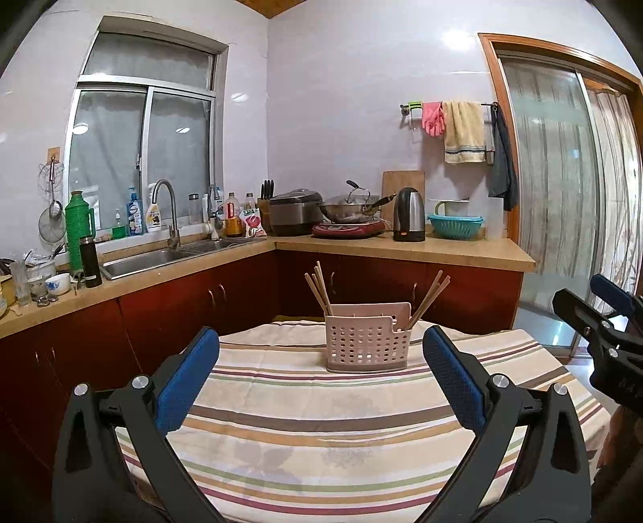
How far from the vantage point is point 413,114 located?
3.877 feet

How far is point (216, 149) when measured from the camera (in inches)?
59.53

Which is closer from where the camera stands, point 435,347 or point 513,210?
point 435,347

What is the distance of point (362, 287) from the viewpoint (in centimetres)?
100.2

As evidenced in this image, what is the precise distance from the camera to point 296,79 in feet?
5.074

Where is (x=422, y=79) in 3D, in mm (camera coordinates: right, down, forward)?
(600, -1076, 1103)

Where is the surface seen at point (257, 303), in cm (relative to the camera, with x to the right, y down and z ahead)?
(-30.2, 20.2, 112.6)

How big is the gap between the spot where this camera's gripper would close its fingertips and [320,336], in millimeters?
594

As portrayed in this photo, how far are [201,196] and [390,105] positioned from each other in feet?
4.343

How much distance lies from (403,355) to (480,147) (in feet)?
3.721

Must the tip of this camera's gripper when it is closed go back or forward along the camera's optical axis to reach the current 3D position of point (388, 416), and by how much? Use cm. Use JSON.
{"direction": "forward", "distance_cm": 24.4}

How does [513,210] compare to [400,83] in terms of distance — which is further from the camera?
[400,83]

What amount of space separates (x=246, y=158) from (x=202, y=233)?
66.9cm

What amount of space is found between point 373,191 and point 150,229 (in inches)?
53.32

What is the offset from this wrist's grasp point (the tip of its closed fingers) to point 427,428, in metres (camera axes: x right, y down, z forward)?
(0.184, 0.257, 0.199)

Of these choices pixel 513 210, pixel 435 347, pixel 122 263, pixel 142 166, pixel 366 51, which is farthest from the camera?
pixel 366 51

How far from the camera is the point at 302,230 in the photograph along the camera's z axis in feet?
4.307

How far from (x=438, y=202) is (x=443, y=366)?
1.163 metres

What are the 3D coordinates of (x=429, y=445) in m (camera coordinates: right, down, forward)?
(0.174, 0.302, 0.293)

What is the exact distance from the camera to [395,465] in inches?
10.53

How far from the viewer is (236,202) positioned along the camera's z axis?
1.441m

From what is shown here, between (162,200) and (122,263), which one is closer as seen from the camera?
(122,263)

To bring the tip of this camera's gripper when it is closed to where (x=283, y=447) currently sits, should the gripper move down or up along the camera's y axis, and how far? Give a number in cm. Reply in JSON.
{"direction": "down", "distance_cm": 27.1}

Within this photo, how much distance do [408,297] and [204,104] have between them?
6.139 ft

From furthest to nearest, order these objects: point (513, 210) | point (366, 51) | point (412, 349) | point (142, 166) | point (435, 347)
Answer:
1. point (366, 51)
2. point (142, 166)
3. point (513, 210)
4. point (412, 349)
5. point (435, 347)

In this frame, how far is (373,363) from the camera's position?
0.503 m

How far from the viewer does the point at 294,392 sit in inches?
17.89
